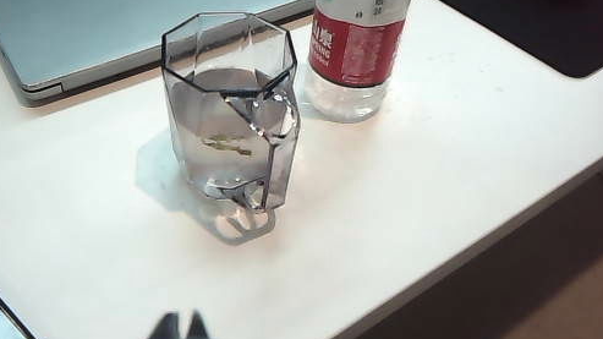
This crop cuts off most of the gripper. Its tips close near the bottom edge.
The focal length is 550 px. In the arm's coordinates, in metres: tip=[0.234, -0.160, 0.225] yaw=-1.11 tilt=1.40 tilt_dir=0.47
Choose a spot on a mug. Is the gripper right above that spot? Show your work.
Mug: pixel (229, 113)
Spot straight below the gripper: below the image
Offset right in the image: about 0.001 m
Offset up in the image: about 0.182 m
Image right, in the arm's axes = (cos(yaw), sin(yaw)) = (cos(-1.11), sin(-1.11)) = (0.445, -0.896)
Image up, in the arm's axes = (-sin(yaw), cos(yaw)) = (0.896, 0.445)
Move = offset right * image right + offset up * image up = 0.001 * (0.445, -0.896) + 0.182 * (0.896, 0.445) = (0.164, 0.080) m
New position = tip + move = (0.234, -0.160) + (0.164, 0.080) = (0.398, -0.080) m
Distance to move = sqrt(0.164^2 + 0.080^2) = 0.182 m
Lined up (within 0.02 m)? 0.182 >= 0.02, so no
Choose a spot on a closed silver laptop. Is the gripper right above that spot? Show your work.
Closed silver laptop: pixel (118, 1)
Spot straight below the gripper: below the image
Offset right in the image: about -0.107 m
Offset up in the image: about 0.401 m
Image right, in the arm's axes = (cos(yaw), sin(yaw)) = (cos(-1.11), sin(-1.11)) = (0.445, -0.896)
Image up, in the arm's axes = (-sin(yaw), cos(yaw)) = (0.896, 0.445)
Move = offset right * image right + offset up * image up = -0.107 * (0.445, -0.896) + 0.401 * (0.896, 0.445) = (0.312, 0.274) m
New position = tip + move = (0.234, -0.160) + (0.312, 0.274) = (0.546, 0.114) m
Distance to move = sqrt(0.312^2 + 0.274^2) = 0.415 m
Lined up (within 0.02 m)? 0.415 >= 0.02, so no
